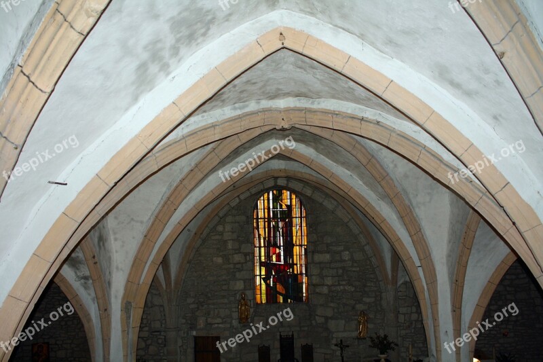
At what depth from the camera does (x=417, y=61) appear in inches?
207

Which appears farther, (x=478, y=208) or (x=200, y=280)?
(x=200, y=280)

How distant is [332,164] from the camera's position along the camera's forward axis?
9875mm

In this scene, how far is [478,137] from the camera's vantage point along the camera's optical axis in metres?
5.44

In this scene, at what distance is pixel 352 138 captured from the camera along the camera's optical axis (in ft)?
27.4

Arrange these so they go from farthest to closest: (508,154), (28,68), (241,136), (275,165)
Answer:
(275,165), (241,136), (508,154), (28,68)

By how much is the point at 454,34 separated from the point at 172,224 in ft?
20.5

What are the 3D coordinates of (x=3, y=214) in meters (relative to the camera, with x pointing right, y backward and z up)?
(-1.98, -4.86, -0.25)

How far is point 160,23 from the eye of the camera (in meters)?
4.70

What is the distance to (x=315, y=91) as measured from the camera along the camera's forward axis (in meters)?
7.15

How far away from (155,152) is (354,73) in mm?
2374

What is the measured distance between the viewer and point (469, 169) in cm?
569

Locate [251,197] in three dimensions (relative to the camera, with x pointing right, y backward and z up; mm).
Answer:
(-431, -14211, -366)

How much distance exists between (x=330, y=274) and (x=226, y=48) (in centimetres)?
912

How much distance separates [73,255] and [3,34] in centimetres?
632

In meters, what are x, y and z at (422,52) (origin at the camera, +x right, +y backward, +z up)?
(1.17, -5.10, 0.99)

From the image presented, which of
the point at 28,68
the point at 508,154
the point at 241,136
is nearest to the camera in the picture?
the point at 28,68

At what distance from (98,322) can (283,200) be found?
18.9ft

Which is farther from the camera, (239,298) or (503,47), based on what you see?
(239,298)

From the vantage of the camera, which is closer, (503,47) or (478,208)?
(503,47)

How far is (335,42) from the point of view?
18.3ft

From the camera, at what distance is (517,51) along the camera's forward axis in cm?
388

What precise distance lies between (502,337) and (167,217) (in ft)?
26.7
